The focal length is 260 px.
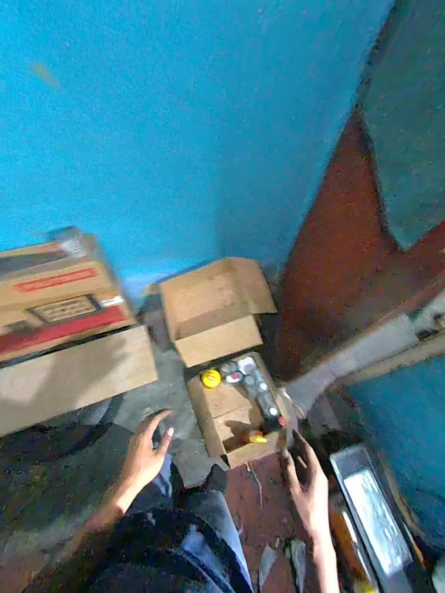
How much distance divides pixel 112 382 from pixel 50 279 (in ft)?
2.047

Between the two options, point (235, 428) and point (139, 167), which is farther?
point (235, 428)

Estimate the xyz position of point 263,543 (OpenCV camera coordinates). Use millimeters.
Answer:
(181, 1103, 1140)

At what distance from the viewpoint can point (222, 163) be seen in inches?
47.96

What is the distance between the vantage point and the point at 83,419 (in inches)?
47.62

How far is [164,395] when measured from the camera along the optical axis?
55.22 inches

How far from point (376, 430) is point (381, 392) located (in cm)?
17.7

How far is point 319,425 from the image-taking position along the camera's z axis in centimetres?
141.0

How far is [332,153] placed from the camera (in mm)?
1055

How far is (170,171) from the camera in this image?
113.8 cm

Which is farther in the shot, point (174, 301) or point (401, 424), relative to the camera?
point (174, 301)

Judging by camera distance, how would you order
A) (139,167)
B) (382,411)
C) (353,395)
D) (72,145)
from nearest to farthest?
(72,145) → (139,167) → (382,411) → (353,395)

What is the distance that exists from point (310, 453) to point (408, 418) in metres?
0.786

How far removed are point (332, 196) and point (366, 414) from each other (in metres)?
1.007

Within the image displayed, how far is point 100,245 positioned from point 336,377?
1.332 metres

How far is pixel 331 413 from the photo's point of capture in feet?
4.473

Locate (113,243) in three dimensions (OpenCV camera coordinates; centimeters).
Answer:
(-48.3, -23.7, 113.1)

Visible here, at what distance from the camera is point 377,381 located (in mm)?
1163

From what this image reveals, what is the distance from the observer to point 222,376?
1.348 m

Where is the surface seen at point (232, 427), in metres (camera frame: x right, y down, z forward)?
(0.053, 0.710, 1.380)

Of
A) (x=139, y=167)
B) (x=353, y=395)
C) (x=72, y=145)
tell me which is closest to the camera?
(x=72, y=145)

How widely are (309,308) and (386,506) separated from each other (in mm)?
793

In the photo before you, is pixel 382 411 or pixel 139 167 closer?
pixel 139 167
